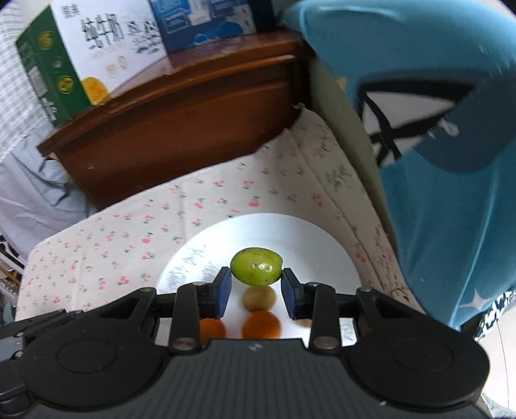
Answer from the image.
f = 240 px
Does the green fruit at (255,267) fit in 7 centimetres of space side to side? Answer: Yes.
I want to know how far the white plate at (314,255) is from the brown fruit at (258,298). Give it in cm. Tell me briefly. Answer: Around 7.3 centimetres.
